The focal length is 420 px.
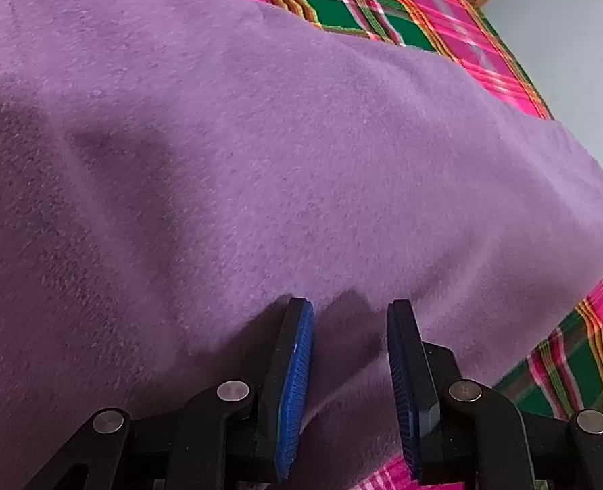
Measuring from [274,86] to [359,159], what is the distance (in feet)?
0.134

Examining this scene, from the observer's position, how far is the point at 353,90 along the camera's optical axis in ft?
0.509

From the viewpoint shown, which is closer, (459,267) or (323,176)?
(323,176)

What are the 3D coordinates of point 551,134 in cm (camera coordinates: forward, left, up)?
(28.0, -19.7, 8.6)

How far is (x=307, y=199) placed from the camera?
133mm

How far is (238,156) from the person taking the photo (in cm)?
12.2

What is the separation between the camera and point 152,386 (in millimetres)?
93

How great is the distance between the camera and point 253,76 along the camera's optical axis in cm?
13.2

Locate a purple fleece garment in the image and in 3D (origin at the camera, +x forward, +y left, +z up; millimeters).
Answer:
(153, 158), at (106, 40, 22)

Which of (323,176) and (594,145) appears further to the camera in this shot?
(594,145)

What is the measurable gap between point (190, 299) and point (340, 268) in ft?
0.165

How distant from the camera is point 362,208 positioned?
14.4 centimetres

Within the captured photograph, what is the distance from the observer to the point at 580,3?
3.054ft

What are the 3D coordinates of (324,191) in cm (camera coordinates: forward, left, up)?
(13.7, -0.7, 1.8)

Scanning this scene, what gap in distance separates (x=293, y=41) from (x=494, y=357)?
5.82 inches

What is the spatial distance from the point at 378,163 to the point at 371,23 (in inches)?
6.38

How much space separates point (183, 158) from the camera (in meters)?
0.110

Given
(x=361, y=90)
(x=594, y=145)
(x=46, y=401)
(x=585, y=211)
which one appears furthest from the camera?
(x=594, y=145)
